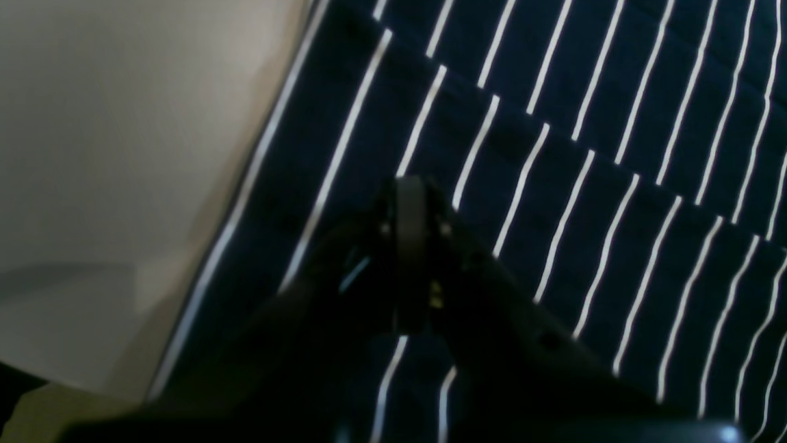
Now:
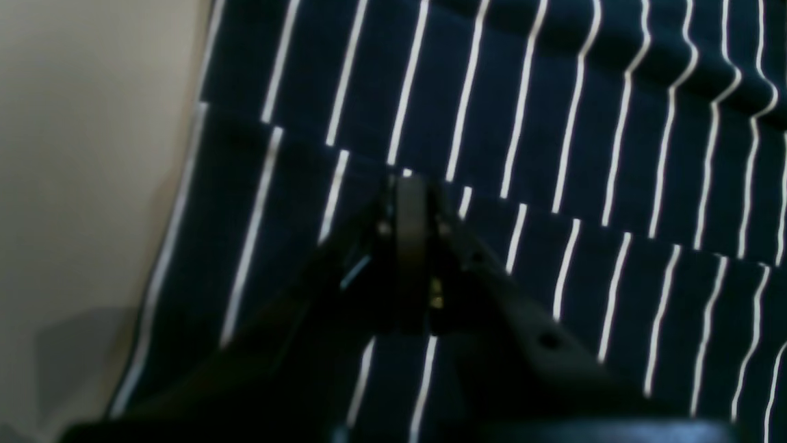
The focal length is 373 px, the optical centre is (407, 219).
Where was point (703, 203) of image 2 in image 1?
[745, 185]
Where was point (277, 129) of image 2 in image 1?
[387, 30]
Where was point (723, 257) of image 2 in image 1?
[756, 235]
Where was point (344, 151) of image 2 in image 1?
[442, 66]
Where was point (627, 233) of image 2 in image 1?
[678, 196]
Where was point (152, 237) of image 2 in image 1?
[253, 110]
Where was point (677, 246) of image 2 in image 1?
[719, 217]
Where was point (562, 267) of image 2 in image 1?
[617, 216]
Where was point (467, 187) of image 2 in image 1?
[546, 123]
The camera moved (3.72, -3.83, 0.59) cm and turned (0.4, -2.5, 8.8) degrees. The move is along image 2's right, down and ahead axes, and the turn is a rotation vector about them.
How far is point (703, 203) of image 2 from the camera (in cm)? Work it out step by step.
In image 1: (745, 185)
Lens distortion: small
Without the rotation = (745, 185) rotated by (-0.4, 2.5, -8.8) degrees = (766, 132)
Disparity in y = 132 - 203 = -71 px
Pixels from centre = 132 - 219 = -87 px
Depth = (focal length * move down - pixels from centre * move ahead) / disparity = (373 * (-3.83) - (-87) * 0.59) / (-71) = (-1428.59 - (-51.33)) / (-71) = -1377.26 / (-71) = 19.4 cm
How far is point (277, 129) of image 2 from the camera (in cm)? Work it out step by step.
In image 1: (387, 30)
Lens distortion: small
Without the rotation = (387, 30) rotated by (-0.4, 2.5, -8.8) degrees = (375, 38)
Disparity in x = 375 - 277 = 98 px
Pixels from centre = 375 - 407 = -32 px
Depth = (focal length * move right - pixels from centre * move ahead) / disparity = (373 * 3.72 - (-32) * 0.59) / 98 = (1387.56 - (-18.88)) / 98 = 1406.44 / 98 = 14.4 cm
